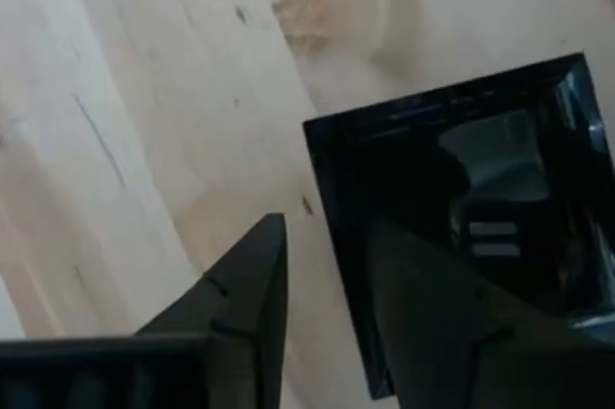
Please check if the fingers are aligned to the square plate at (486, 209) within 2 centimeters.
no

